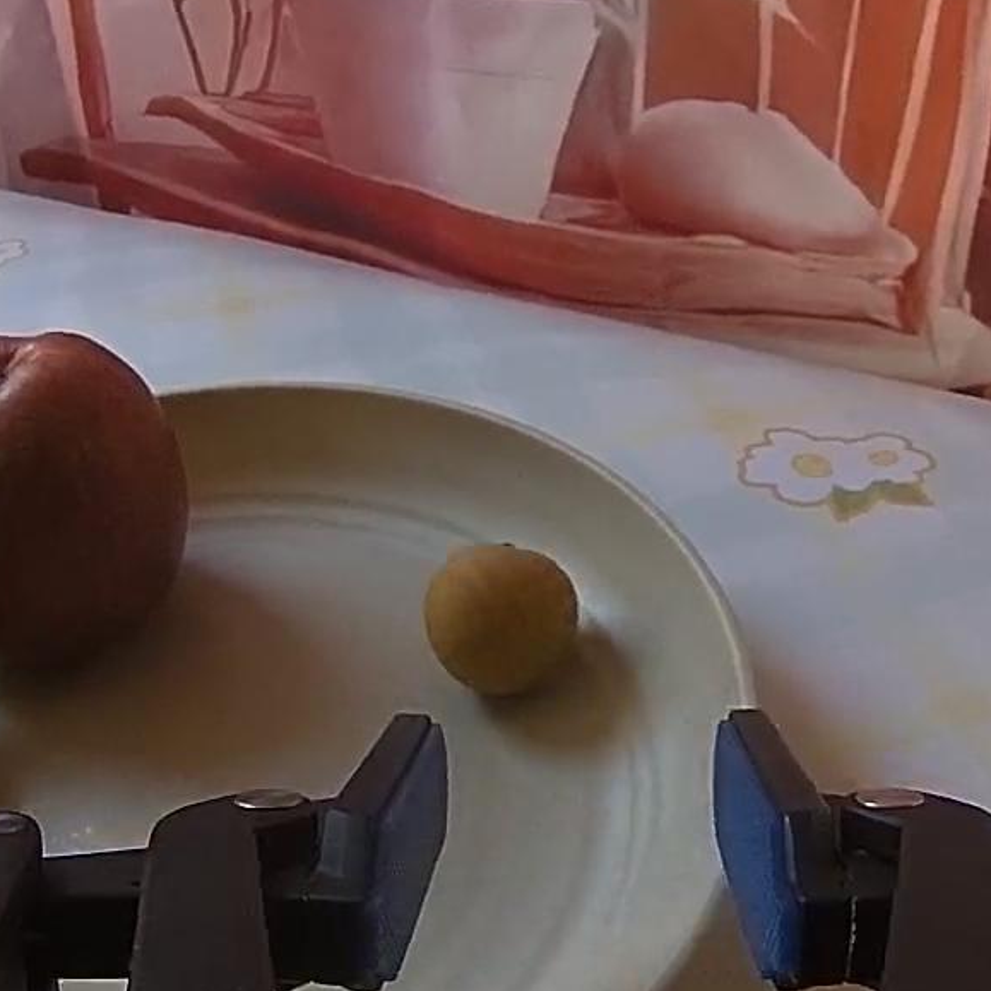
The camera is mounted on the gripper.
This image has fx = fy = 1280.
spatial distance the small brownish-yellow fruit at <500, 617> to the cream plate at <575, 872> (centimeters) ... 4.5
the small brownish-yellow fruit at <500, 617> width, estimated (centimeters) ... 2.6
